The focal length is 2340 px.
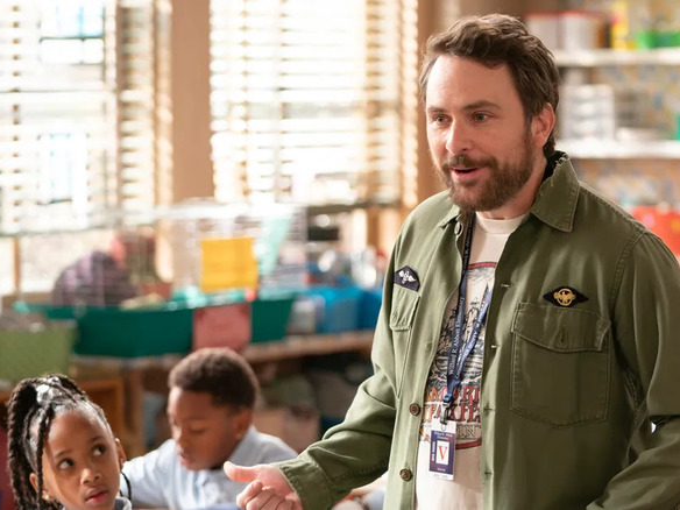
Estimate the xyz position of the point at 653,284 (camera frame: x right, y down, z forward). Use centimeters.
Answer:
(39, 4, 289)

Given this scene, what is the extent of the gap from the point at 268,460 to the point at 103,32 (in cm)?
351

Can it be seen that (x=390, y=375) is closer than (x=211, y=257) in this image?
Yes

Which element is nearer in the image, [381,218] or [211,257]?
[211,257]

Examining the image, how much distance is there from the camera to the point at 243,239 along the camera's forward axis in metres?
8.05

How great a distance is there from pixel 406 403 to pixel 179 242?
5.15m

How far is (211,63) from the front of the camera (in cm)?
904

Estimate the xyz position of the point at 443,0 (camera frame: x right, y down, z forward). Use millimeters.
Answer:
(453, -1118, 10279)

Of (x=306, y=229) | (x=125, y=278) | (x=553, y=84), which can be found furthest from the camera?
(x=306, y=229)

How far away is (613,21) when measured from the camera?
10.2 meters

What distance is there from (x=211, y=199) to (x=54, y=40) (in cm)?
108

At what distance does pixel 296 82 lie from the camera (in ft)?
31.8

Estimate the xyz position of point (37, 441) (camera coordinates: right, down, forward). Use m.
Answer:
(-0.46, 0.29, 3.60)

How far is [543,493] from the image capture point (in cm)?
295

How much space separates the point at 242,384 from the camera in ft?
18.1

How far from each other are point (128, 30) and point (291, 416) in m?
1.55

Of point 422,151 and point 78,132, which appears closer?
point 78,132

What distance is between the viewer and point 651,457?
9.28ft

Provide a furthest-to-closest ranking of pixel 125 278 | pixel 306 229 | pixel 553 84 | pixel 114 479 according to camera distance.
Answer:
pixel 306 229 → pixel 125 278 → pixel 114 479 → pixel 553 84

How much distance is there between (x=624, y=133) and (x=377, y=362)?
6.71 meters

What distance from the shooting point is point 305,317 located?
27.8 feet

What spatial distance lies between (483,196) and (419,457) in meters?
0.38

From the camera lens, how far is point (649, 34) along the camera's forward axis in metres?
9.93
